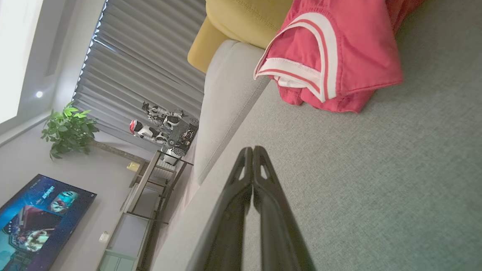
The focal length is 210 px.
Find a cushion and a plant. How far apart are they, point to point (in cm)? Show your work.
Cushion: at (232, 91), depth ~ 76.0 cm
Plant: at (71, 130), depth ~ 298.0 cm
Gap in the image plane ~ 260.0 cm
Depth gap = 298.0 - 76.0 = 222.0 cm
Distance = sqrt(gap in the image plane**2 + depth gap**2) = sqrt(260.0**2 + 222.0**2) = 341.9 cm
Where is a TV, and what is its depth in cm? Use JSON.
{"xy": [27, 230], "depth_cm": 196.2}
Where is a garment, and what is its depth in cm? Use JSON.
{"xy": [329, 60], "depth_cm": 18.4}
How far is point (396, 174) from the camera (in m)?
0.14
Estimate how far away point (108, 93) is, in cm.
363.1
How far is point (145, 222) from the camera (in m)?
2.49
